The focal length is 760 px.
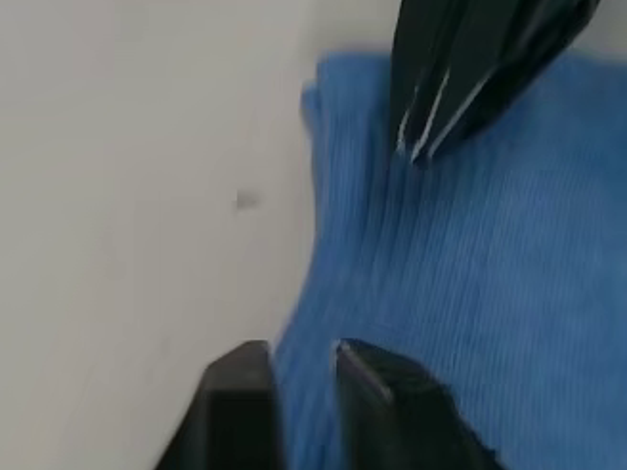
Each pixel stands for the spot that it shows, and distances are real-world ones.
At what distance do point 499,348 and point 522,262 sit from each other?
0.022 m

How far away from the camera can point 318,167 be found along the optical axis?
192 millimetres

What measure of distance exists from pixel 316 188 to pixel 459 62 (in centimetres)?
6.4

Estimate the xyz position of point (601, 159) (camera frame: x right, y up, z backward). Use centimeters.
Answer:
(6.6, 1.7, -18.2)

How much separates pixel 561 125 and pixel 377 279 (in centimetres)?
6.5

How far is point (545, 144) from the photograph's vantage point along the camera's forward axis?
0.183m

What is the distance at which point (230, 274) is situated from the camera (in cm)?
17.6

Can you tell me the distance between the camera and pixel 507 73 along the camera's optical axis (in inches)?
5.23

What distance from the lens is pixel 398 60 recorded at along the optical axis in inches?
5.43

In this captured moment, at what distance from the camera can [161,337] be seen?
16.4cm

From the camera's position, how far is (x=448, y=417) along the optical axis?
7.5cm

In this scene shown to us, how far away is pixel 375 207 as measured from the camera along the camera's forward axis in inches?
6.72

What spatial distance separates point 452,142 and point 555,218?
4.5cm

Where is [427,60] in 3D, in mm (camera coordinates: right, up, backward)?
(19, 29, -132)

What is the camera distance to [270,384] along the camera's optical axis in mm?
79

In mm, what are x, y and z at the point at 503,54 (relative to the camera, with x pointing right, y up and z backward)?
(30, 29, -128)

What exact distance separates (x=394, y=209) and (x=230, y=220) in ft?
0.142

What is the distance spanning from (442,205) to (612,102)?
57mm
